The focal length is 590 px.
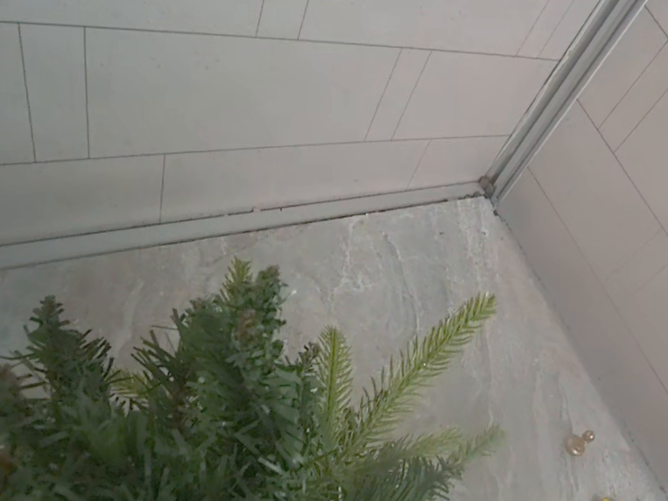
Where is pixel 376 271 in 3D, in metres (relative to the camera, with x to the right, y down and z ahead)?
(0.053, 0.024, 0.692)

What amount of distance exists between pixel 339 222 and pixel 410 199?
0.115 m

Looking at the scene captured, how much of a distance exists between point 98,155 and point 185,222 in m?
0.095

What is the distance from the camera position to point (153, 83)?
549mm

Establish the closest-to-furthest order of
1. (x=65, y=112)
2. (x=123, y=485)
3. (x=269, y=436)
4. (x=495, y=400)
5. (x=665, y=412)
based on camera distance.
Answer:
1. (x=123, y=485)
2. (x=269, y=436)
3. (x=65, y=112)
4. (x=495, y=400)
5. (x=665, y=412)

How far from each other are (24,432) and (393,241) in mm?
585

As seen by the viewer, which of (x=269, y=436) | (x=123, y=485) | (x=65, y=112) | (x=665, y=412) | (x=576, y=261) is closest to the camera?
(x=123, y=485)

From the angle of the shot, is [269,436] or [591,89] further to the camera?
[591,89]

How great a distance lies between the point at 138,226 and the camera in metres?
0.641

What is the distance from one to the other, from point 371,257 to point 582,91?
34.2 centimetres

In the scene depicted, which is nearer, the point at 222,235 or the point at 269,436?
the point at 269,436

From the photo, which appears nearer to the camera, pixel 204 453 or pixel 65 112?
pixel 204 453

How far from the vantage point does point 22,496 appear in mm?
155

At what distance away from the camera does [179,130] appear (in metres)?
0.597

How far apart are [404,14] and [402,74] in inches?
2.69

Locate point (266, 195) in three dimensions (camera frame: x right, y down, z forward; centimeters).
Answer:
(-6.4, -5.2, 70.8)

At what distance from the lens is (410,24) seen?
1.948 ft

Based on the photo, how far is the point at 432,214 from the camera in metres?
0.773

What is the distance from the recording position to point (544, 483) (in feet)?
1.958

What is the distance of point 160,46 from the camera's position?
1.720 ft

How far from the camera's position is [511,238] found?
2.614 feet

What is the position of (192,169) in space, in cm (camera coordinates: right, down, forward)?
(-12.4, -6.7, 63.9)

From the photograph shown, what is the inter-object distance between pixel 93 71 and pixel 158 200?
149 millimetres
